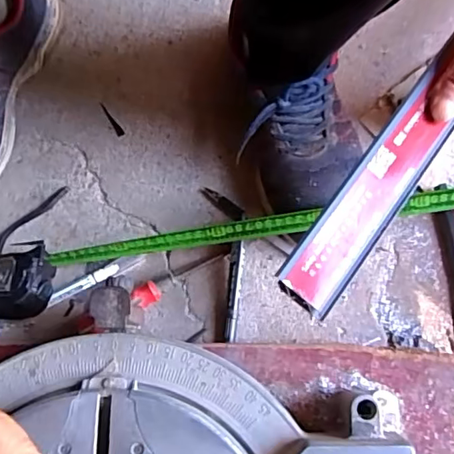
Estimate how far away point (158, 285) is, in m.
0.533
